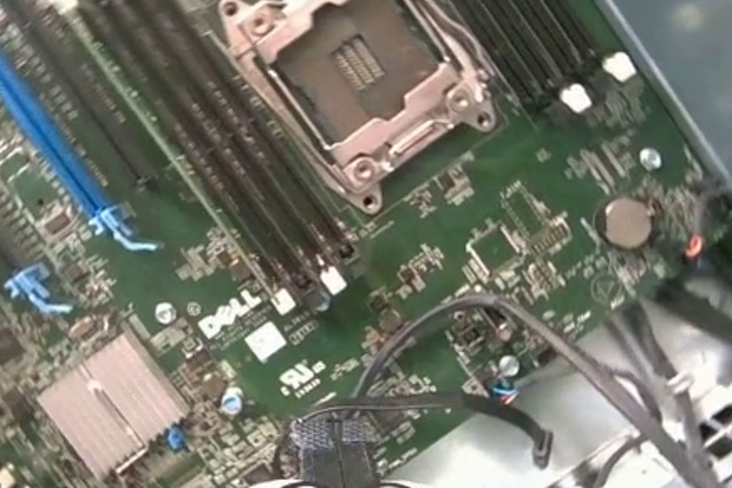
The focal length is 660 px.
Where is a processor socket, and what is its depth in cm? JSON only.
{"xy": [360, 64], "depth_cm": 26.2}
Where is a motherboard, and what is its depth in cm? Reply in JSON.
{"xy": [245, 81], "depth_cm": 26.1}
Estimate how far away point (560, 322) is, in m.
0.27
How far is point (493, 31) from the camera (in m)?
0.26
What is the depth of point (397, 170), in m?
0.27
